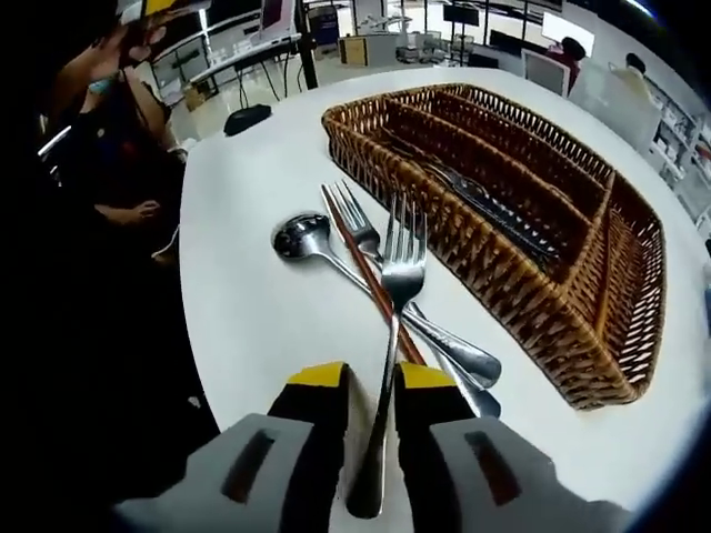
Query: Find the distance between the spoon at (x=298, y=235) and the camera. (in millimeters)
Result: It's 170 millimeters away.
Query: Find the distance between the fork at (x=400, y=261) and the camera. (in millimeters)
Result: It's 146 millimeters away.
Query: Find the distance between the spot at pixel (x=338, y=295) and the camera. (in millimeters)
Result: It's 147 millimeters away.
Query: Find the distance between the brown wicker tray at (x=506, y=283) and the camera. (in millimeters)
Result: It's 112 millimeters away.
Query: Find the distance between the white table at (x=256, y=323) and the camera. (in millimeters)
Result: It's 138 millimeters away.
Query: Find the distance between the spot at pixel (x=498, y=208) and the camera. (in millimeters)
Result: It's 170 millimeters away.
